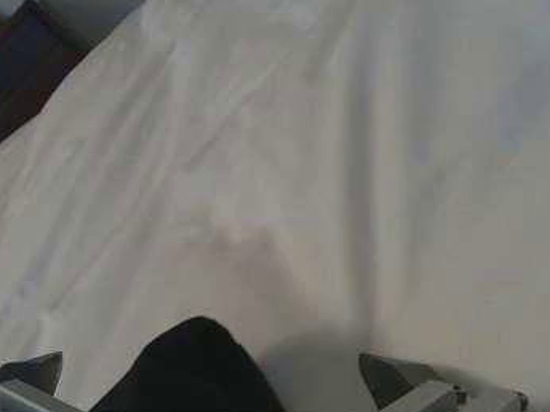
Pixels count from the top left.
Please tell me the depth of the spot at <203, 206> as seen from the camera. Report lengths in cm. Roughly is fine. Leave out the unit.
34

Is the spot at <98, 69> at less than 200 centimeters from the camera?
Yes.

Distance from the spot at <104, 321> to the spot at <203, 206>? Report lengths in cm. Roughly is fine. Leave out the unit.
8

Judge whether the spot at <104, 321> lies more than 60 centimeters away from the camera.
No.

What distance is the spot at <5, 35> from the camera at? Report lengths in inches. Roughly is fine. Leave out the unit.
104

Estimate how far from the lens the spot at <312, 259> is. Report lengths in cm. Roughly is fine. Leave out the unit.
24

